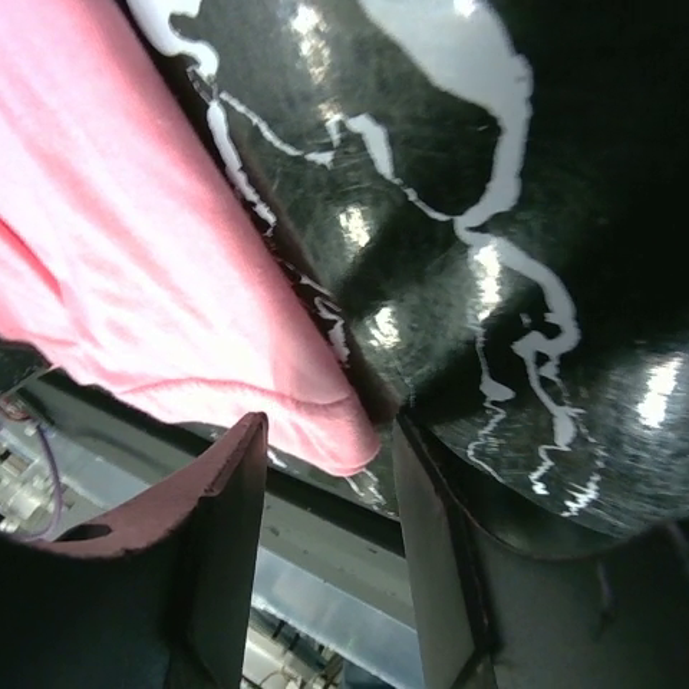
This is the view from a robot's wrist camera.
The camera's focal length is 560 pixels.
Which way to the pink cloth at pixel 48,183 from the tool tip, left or right? Left.
If we only count the gripper's forward direction, how far is the pink cloth at pixel 48,183 from the fingertips in centimetres? Approximately 3.6 centimeters.
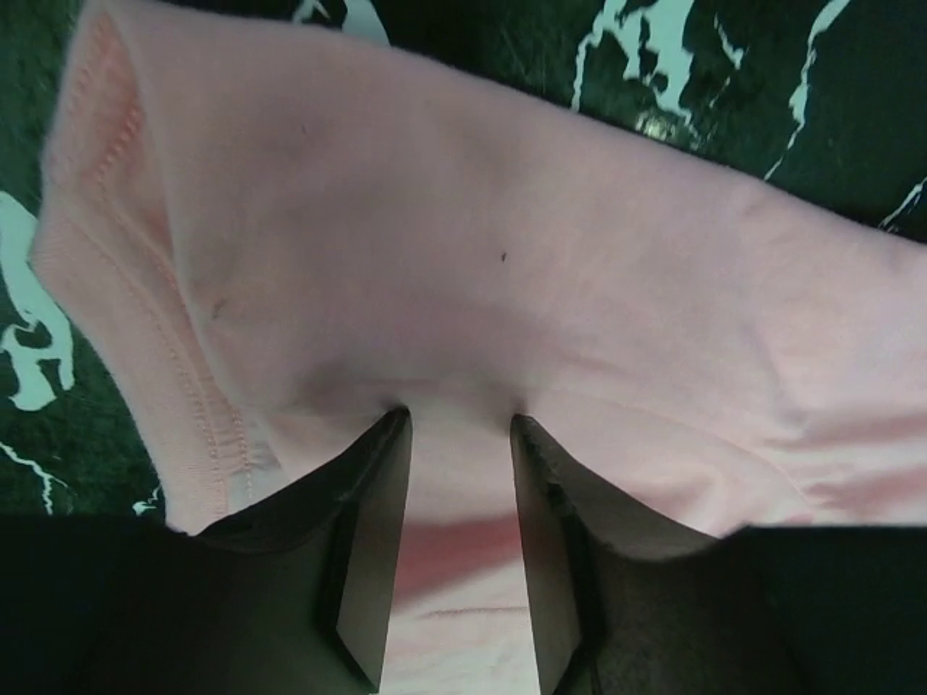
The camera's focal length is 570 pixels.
Which way to the pink cloth at pixel 307,230 from the tool tip, left or right? Left.
If we only count the gripper's forward direction, how far is the pink cloth at pixel 307,230 from the fingertips in centimetres? Approximately 1.2 centimeters.
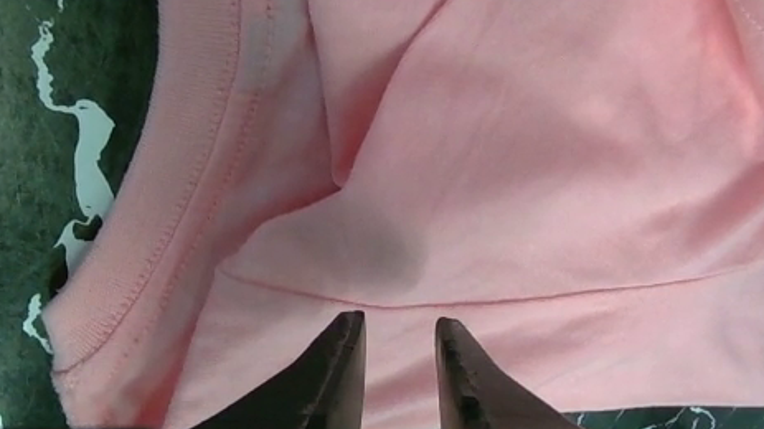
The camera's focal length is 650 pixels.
Which way to the pink cloth at pixel 583,99 from the tool tip, left or right? Right.
If we only count the gripper's forward direction, how far is the pink cloth at pixel 583,99 from the fingertips in centimetres? Approximately 5.2 centimeters.
